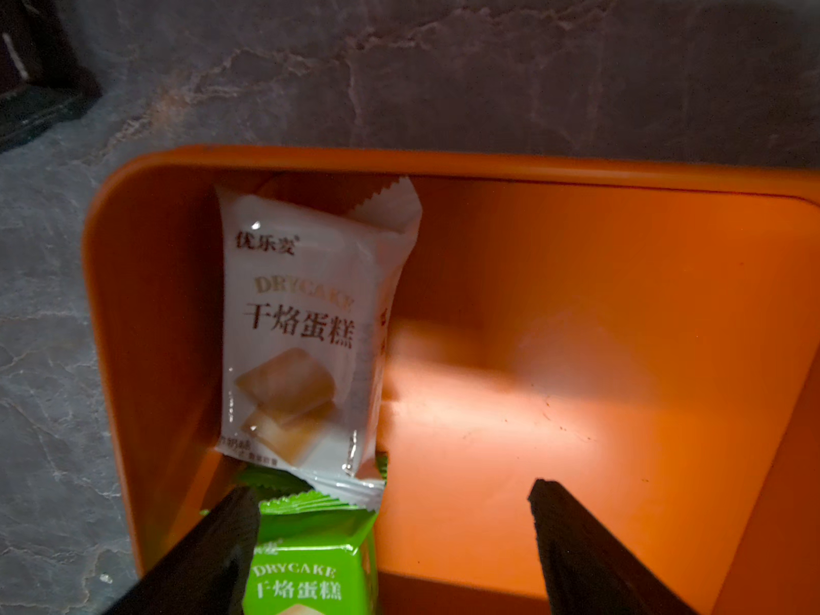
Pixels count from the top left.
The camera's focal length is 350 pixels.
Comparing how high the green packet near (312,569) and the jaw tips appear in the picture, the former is lower.
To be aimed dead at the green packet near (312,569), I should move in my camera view down.
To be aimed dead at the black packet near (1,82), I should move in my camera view up.
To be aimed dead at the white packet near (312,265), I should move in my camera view up.
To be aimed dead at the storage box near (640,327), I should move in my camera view up.
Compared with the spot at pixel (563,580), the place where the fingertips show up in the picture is higher.
